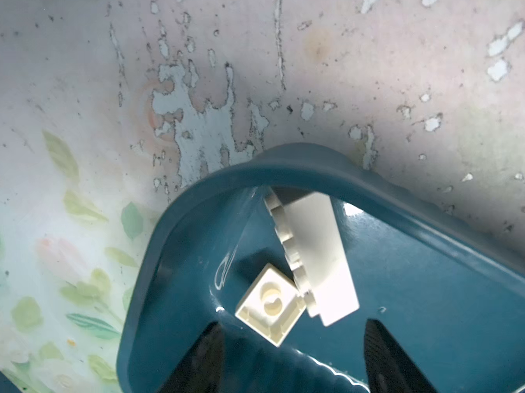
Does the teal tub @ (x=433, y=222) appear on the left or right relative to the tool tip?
Right
